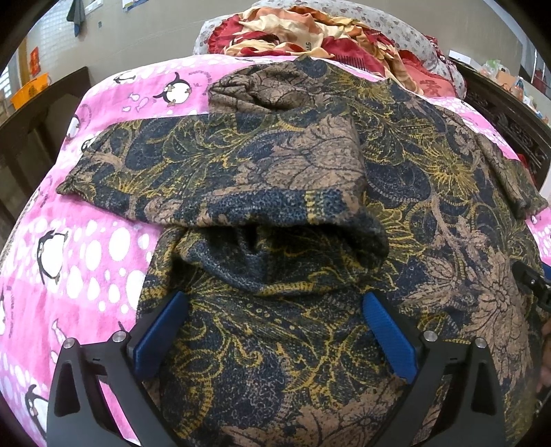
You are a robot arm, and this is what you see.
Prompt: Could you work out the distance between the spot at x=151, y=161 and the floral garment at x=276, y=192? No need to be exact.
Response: Straight line: 0.13 metres.

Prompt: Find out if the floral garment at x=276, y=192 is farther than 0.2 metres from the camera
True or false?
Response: False.

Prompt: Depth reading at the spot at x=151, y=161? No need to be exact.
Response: 0.15 metres or so.

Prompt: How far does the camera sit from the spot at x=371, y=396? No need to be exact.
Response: Looks like 0.07 metres.

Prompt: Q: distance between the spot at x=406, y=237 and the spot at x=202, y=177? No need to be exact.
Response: It comes to 0.14 metres.

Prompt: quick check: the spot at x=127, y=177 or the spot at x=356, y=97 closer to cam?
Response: The spot at x=127, y=177 is closest.

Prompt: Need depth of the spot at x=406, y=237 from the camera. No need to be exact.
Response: I'd say 0.12 metres.

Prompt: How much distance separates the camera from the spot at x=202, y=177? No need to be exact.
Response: It's 0.13 metres away.

